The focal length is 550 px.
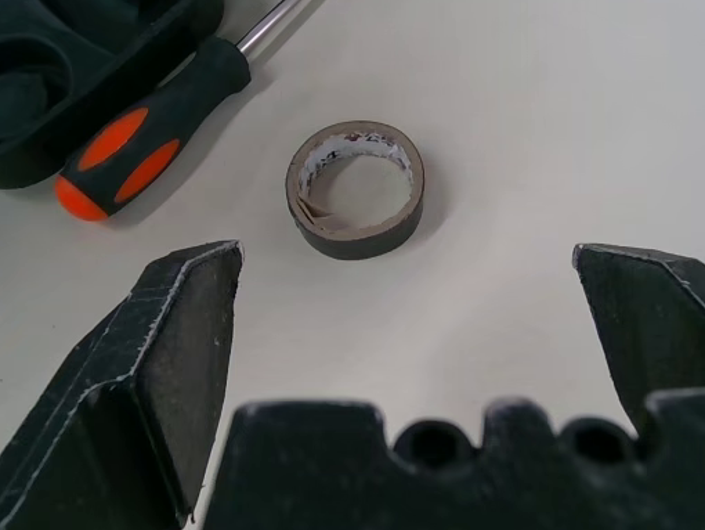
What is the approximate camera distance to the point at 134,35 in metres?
0.241

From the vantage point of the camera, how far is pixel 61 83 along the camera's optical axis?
22.3cm

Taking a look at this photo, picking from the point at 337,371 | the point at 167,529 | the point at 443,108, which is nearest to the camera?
the point at 167,529

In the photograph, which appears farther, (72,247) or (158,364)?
(72,247)

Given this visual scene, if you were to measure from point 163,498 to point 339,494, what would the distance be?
0.030 m

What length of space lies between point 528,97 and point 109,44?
18.2cm

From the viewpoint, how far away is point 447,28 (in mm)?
241

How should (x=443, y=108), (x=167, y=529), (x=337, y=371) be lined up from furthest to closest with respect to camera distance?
(x=443, y=108) → (x=337, y=371) → (x=167, y=529)

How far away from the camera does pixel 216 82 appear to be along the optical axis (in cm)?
22.6

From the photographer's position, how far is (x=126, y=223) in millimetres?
213

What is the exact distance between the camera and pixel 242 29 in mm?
255

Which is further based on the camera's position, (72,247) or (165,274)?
(72,247)

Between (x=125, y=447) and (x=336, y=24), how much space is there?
8.89 inches

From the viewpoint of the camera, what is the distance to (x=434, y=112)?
227mm

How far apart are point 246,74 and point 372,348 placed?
12.9 cm

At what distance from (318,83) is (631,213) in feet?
0.453

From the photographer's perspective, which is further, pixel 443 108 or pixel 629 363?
pixel 443 108

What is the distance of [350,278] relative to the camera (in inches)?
8.00

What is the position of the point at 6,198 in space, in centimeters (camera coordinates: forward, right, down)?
(22.0, -13.7, -2.6)

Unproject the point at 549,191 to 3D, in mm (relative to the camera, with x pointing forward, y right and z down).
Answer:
(208, 77, -29)

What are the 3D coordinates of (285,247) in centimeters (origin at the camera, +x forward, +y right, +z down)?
(21.0, -2.5, -0.7)

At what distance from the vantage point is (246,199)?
0.217 m
